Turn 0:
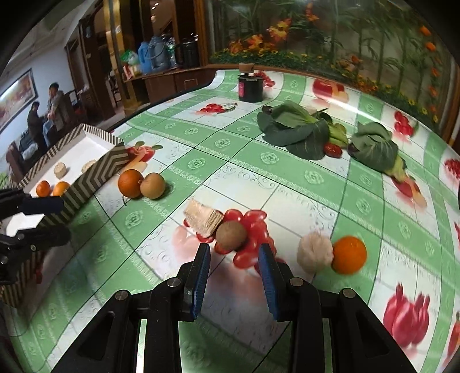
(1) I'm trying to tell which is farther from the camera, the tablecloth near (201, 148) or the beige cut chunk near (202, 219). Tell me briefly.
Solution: The farther one is the tablecloth.
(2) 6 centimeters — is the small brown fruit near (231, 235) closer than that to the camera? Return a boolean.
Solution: false
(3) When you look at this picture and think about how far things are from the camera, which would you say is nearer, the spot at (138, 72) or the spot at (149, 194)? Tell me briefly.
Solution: The nearer one is the spot at (149, 194).
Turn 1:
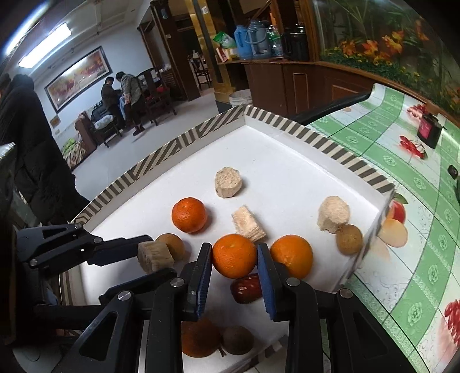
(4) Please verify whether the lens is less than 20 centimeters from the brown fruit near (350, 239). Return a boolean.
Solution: true
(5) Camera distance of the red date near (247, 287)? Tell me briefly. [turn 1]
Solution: 11.1 centimeters from the camera.
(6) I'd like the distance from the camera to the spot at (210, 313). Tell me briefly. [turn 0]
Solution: Roughly 10.7 centimeters from the viewpoint.
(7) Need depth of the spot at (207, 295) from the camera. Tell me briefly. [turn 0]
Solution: The camera is 11.5 centimeters from the spot at (207, 295).
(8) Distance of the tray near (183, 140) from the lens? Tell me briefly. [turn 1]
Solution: Roughly 20.9 centimeters.
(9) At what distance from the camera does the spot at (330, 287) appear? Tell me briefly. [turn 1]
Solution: It's 11.0 centimeters away.
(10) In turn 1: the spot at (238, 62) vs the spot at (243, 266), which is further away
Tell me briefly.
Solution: The spot at (238, 62), it's more distant.
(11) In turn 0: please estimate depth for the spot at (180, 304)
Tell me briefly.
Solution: 6.8 centimeters.
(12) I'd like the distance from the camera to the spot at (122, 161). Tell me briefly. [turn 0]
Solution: Its depth is about 21.5 centimeters.
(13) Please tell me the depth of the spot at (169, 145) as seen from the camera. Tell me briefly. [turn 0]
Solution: I'd estimate 24.2 centimeters.
